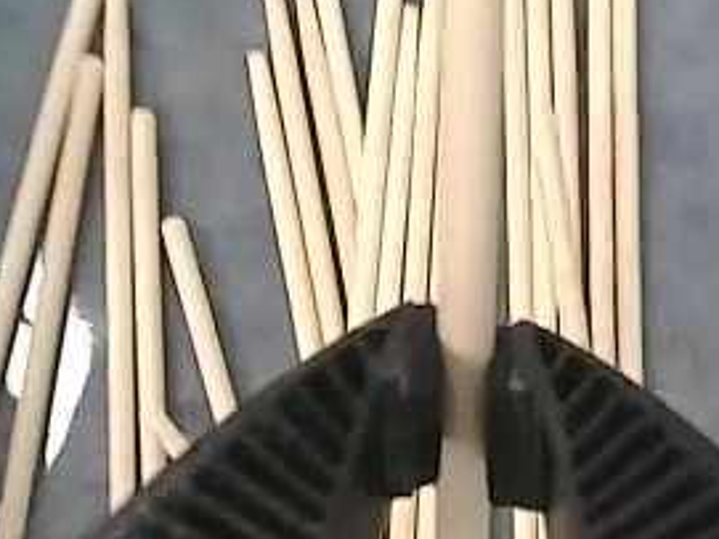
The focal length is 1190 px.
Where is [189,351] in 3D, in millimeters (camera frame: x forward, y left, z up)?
(294, 39, -19)

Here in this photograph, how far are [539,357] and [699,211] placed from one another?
161 millimetres

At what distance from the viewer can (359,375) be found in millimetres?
124

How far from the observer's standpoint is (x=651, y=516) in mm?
103

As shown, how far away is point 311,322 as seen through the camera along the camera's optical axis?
28.8 centimetres

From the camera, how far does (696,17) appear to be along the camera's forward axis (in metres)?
0.274

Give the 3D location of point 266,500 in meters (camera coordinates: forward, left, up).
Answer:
(0.105, 0.007, -0.019)

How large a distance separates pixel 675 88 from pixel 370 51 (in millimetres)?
73

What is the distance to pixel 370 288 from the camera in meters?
0.287

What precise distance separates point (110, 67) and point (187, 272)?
0.051m

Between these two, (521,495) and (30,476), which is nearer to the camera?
(521,495)

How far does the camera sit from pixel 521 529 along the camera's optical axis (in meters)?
0.275

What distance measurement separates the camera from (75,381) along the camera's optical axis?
0.296 meters

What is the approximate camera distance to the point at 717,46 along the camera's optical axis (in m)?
0.273

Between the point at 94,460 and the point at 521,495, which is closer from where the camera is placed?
the point at 521,495

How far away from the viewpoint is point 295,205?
0.288m

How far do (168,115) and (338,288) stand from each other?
0.057m

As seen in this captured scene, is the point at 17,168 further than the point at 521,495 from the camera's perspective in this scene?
Yes

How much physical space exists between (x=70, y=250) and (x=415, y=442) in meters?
0.186

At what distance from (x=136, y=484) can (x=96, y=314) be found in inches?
1.59

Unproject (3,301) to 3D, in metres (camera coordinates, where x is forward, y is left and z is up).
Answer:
(0.297, 0.081, -0.007)
